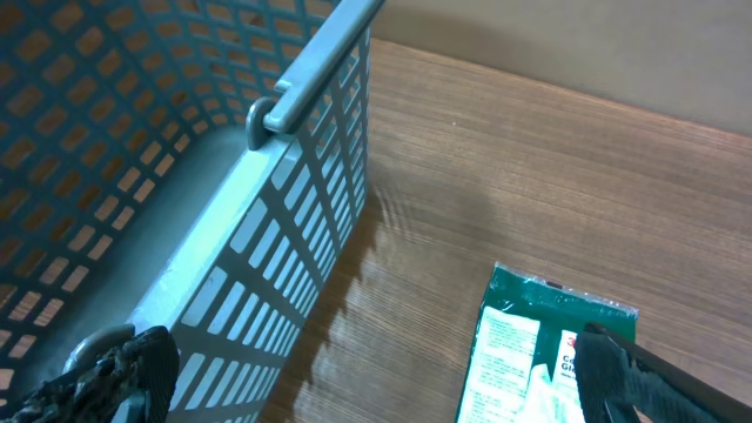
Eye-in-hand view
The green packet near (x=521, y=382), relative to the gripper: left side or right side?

Right

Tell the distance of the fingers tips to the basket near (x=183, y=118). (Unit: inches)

17.3 inches

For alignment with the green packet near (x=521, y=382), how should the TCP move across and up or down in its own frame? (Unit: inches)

Right by 4.9 inches, then down by 8.2 inches

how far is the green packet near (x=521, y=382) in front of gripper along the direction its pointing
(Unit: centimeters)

16.2 centimeters

